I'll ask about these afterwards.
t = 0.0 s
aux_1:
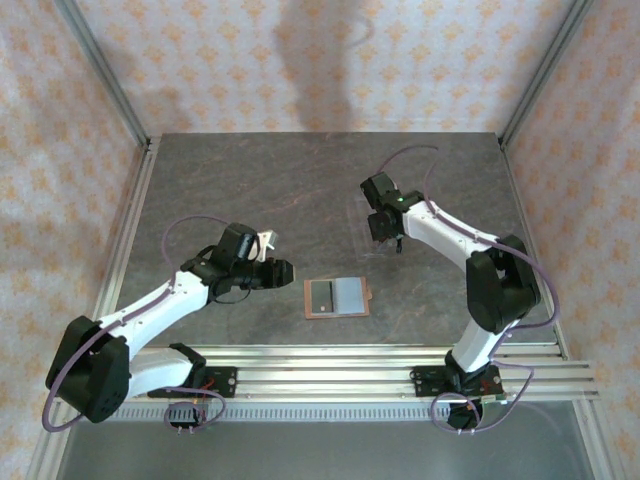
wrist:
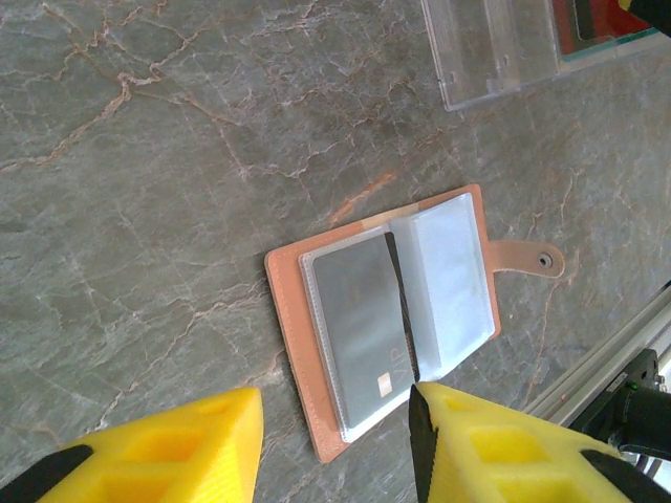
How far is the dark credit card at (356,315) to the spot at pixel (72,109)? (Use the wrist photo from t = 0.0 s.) The spot at pixel (72,109) lies at a distance from the dark credit card at (356,315) of about 5.5 in.
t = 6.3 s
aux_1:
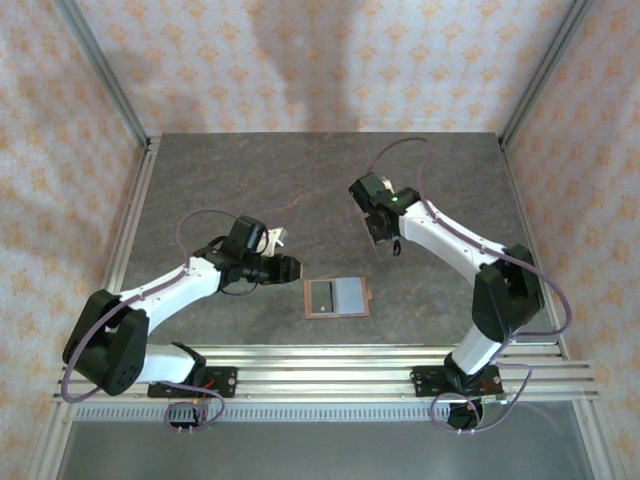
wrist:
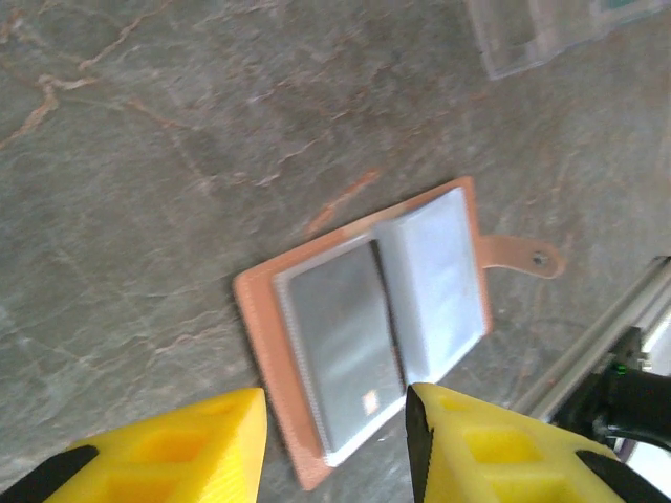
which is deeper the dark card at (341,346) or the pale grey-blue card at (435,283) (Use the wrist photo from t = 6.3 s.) Of the dark card at (341,346) and the pale grey-blue card at (435,283), the one farther from the camera is the pale grey-blue card.
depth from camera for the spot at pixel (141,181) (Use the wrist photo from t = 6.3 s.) The distance between the camera and the spot at pixel (141,181) comes out to 5.4 in.
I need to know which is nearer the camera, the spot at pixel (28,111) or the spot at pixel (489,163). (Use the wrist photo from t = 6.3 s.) Between the spot at pixel (28,111) and the spot at pixel (489,163), the one more in the foreground is the spot at pixel (28,111).
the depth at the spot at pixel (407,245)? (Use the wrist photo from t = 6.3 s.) The camera sees the spot at pixel (407,245) at a depth of 7.9 in.
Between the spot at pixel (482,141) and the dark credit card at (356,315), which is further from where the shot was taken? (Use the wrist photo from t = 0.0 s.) Checking the dark credit card at (356,315) against the spot at pixel (482,141), the farther from the camera turns out to be the spot at pixel (482,141).
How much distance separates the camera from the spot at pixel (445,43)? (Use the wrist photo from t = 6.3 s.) From the lens, the spot at pixel (445,43) is about 9.1 in away.
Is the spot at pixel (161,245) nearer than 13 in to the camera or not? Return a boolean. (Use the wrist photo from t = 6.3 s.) true
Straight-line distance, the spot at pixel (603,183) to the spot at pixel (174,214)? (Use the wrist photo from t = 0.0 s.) A string stretched from the spot at pixel (603,183) to the spot at pixel (174,214) would measure 16.0 in.
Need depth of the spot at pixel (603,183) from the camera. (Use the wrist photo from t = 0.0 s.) The distance between the camera and the spot at pixel (603,183) comes out to 15.7 in.
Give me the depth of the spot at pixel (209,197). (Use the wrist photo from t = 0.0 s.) Along the camera's viewing axis, the spot at pixel (209,197) is 6.5 in out.
